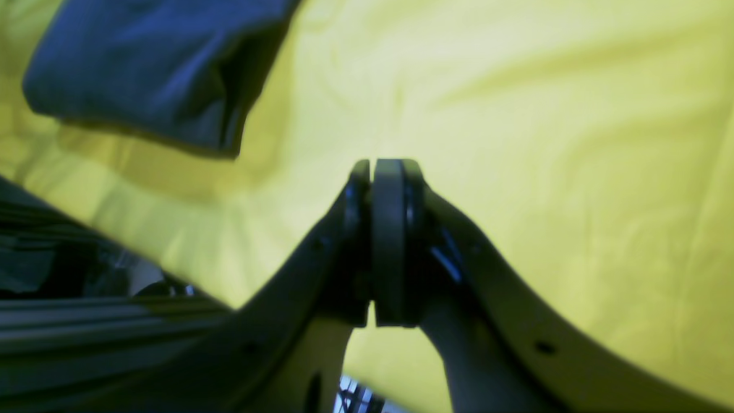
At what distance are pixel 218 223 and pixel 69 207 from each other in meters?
0.151

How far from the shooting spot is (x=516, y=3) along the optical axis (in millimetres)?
247

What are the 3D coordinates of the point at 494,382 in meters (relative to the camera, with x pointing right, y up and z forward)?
(0.021, -0.029, 0.064)

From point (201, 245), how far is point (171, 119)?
96 millimetres

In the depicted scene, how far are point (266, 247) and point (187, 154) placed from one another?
0.104 metres

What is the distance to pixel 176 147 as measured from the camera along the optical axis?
319 mm

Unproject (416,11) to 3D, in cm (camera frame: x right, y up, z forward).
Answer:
(3.5, 13.4, 27.0)

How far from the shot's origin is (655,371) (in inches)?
7.38

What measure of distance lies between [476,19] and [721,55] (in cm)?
13.9

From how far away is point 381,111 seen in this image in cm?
26.5

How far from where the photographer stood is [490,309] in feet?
0.215

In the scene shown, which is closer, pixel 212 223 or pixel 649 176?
pixel 649 176

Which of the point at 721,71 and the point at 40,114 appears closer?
the point at 721,71

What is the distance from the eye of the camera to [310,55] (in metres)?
0.292

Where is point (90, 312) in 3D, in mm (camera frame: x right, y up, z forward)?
(-210, -81, 317)

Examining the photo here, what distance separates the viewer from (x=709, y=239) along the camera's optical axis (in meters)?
0.190

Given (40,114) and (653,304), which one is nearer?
(653,304)

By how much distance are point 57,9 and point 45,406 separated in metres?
0.356

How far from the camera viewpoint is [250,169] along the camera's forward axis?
0.292 metres

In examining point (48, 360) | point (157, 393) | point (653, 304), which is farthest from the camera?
point (48, 360)

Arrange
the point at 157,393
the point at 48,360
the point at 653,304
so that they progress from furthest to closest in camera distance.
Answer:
the point at 48,360 > the point at 653,304 > the point at 157,393

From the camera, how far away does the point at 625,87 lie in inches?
8.53

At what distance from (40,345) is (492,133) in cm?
32.4
